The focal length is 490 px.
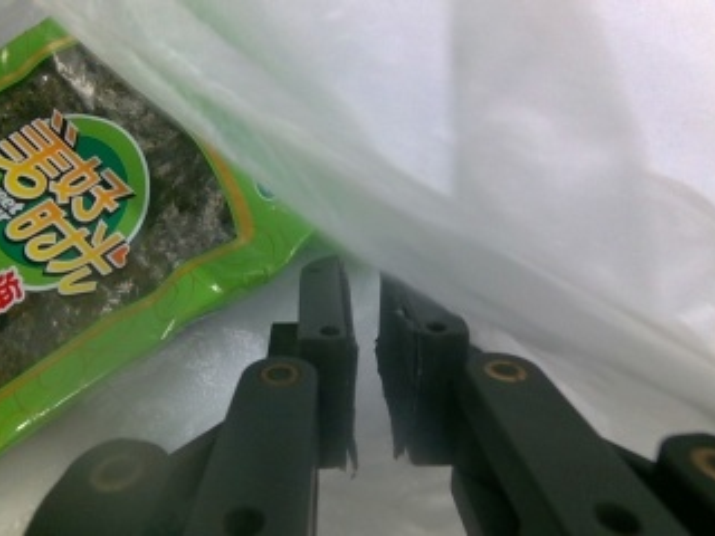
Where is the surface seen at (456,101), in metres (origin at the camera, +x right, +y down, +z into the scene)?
(0.029, -0.049, 0.146)

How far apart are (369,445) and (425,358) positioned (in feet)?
0.179

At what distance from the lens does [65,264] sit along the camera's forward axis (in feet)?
0.381

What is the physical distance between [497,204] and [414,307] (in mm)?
51

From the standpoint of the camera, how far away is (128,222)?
120 mm

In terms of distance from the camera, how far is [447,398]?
76 millimetres

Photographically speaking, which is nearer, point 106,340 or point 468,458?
point 468,458

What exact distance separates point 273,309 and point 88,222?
0.055 m

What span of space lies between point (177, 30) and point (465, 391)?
0.141m

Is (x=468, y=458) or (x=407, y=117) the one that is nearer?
(x=468, y=458)

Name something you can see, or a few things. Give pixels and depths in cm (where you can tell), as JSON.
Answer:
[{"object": "packet", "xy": [36, 244], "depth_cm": 11.7}, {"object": "lifted film", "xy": [539, 190]}]

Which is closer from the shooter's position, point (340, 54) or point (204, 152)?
point (204, 152)

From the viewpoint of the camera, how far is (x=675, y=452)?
0.059 metres

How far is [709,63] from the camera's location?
0.148 meters

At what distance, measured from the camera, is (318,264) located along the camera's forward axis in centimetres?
10.0

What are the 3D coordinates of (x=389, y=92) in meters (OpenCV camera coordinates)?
(0.009, -0.051, 0.142)

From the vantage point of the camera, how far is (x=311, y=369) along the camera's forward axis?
0.069 meters

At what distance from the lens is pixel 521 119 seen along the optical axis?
0.474 feet
